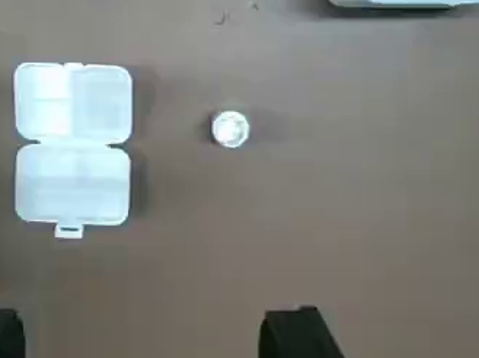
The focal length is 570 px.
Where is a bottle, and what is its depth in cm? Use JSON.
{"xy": [230, 128], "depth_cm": 50.6}
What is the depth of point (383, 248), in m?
0.567
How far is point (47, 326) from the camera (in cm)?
59.2
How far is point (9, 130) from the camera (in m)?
0.555
